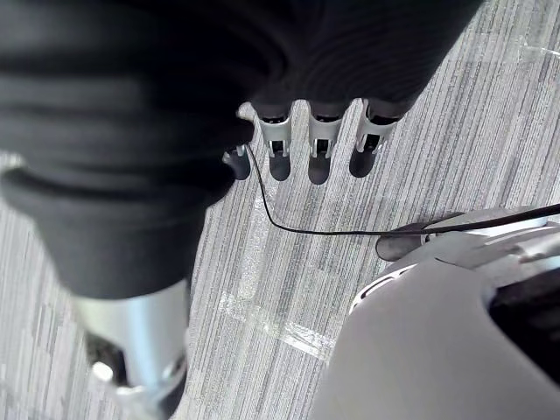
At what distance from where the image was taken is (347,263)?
1.911 ft

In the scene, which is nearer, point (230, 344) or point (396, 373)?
point (396, 373)

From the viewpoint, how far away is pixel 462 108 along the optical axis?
51.6cm

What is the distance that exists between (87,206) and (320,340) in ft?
2.089

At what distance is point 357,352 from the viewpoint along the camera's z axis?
0.158 metres

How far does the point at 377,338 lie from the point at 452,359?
0.042 m

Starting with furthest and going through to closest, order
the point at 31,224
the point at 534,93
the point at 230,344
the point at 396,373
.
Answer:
the point at 31,224, the point at 230,344, the point at 534,93, the point at 396,373

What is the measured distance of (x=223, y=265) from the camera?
2.290 feet

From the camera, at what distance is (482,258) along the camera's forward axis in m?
0.180

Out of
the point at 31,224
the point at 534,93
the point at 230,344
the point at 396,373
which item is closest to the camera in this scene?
the point at 396,373

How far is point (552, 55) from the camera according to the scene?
18.29 inches

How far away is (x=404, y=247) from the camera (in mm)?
509

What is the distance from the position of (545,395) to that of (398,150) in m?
0.535

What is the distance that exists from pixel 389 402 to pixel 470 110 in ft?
1.941

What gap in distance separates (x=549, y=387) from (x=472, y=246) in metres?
0.140

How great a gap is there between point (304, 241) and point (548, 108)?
52.1 centimetres

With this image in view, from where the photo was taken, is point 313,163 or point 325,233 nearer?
point 313,163

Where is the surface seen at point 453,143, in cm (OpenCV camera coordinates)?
(35.6, -15.1, 52.1)

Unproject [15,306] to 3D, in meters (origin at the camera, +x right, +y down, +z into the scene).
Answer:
(-1.059, 0.354, 1.072)

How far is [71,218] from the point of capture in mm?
49

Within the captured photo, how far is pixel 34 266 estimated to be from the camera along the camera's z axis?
101.7 cm

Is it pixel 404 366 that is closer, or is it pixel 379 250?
pixel 404 366

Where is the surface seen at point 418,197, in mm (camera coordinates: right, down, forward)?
(297, -47, 539)
